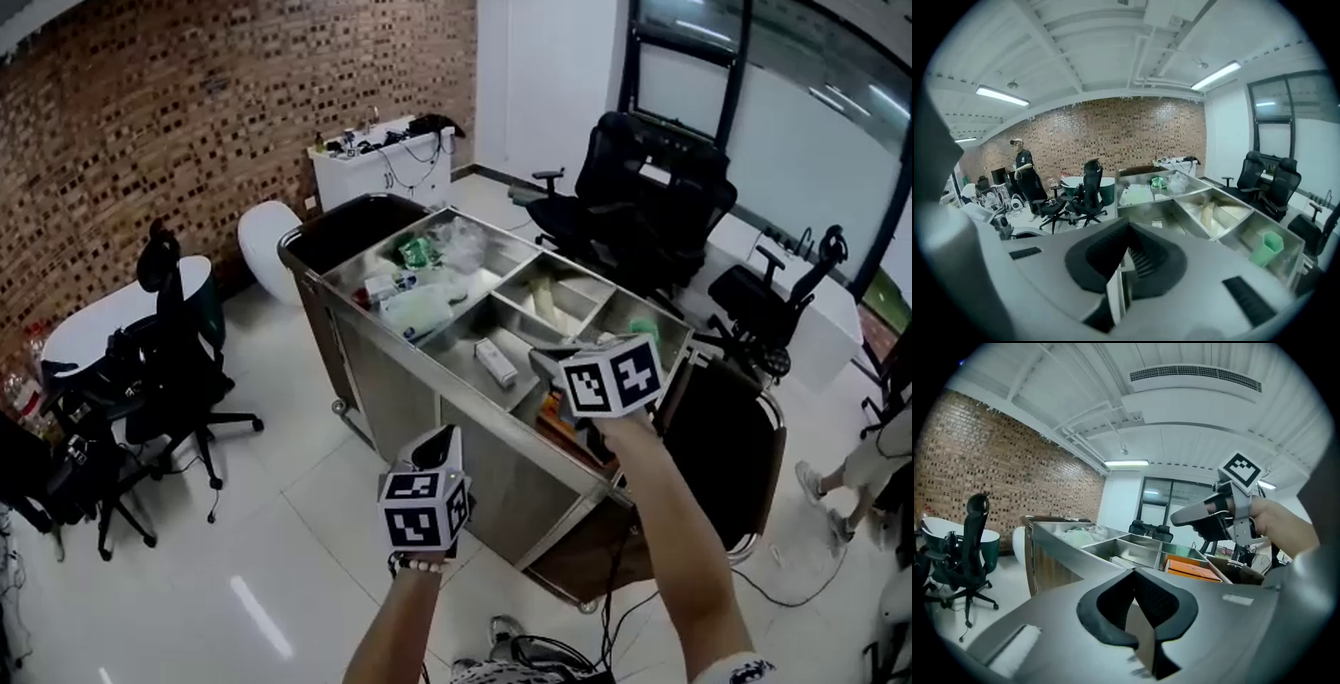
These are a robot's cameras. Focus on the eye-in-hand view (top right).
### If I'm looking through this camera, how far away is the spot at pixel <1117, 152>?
239.8 cm

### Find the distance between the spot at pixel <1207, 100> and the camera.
200.4 cm

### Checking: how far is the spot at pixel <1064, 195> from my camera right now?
206.9 cm

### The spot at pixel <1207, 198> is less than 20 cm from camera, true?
No

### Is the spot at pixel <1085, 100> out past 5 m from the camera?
No

